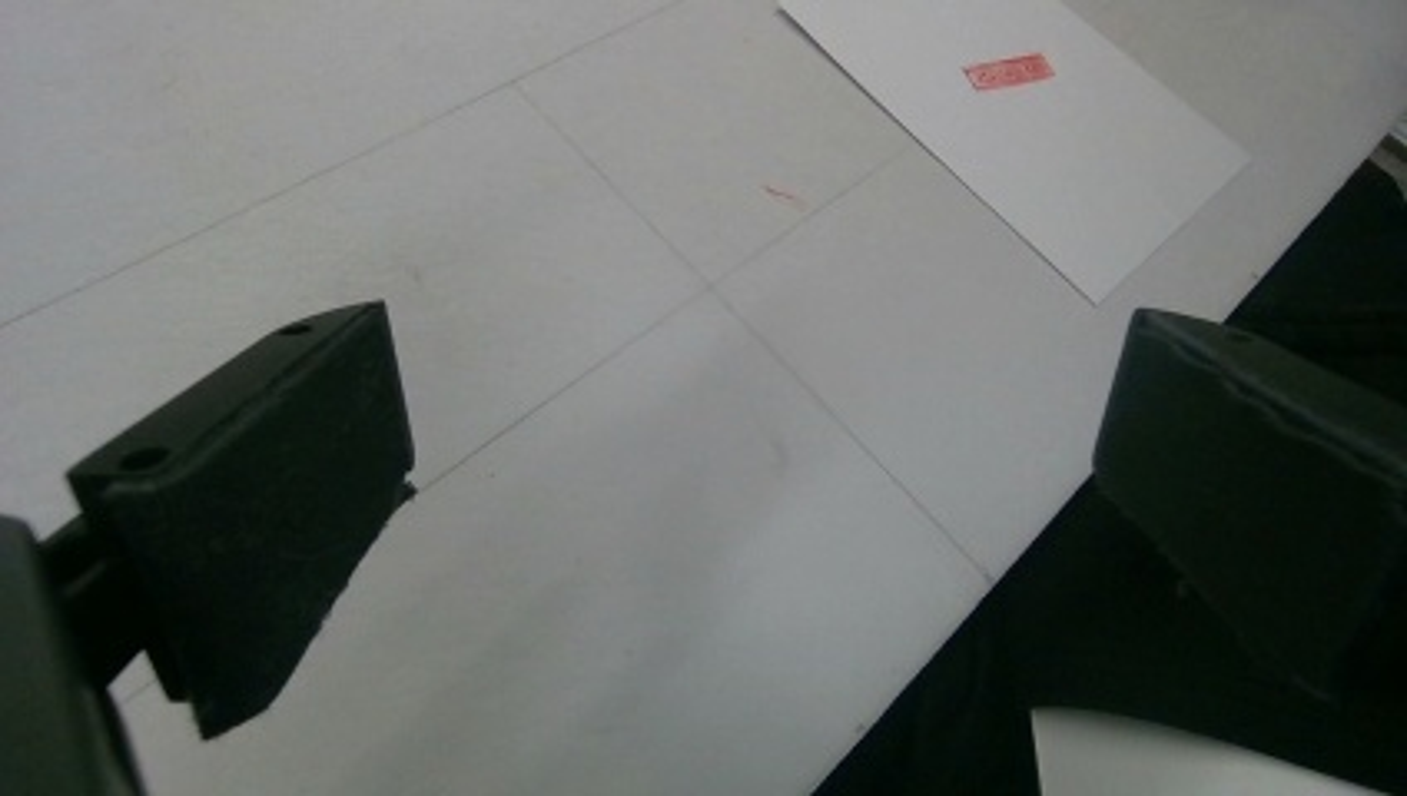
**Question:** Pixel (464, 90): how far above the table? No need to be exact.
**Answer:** It's 0 cm up.

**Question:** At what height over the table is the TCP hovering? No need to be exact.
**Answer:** The tips are 8 cm up.

